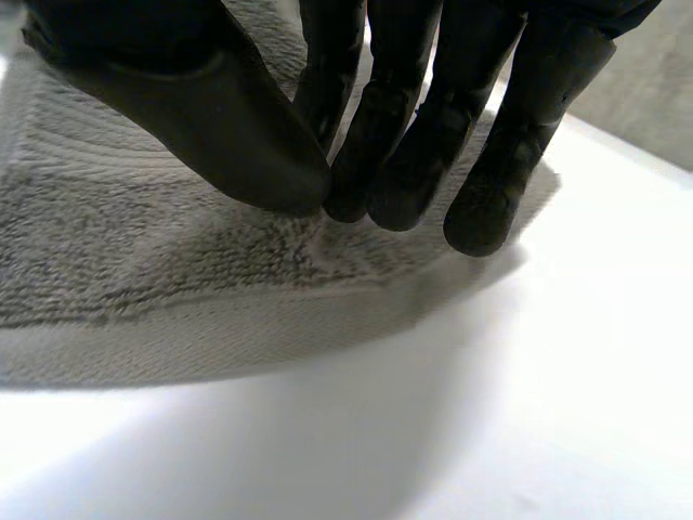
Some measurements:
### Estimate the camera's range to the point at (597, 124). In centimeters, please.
It's about 65.1 centimetres away.

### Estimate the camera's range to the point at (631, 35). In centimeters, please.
It's about 60.0 centimetres away.

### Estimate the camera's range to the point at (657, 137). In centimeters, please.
It's about 60.2 centimetres away.

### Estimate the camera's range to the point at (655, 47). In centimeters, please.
It's about 58.3 centimetres away.

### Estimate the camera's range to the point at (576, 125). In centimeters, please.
It's about 60.8 centimetres away.

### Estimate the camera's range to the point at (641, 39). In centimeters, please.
It's about 59.2 centimetres away.

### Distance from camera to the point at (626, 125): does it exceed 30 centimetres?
Yes.

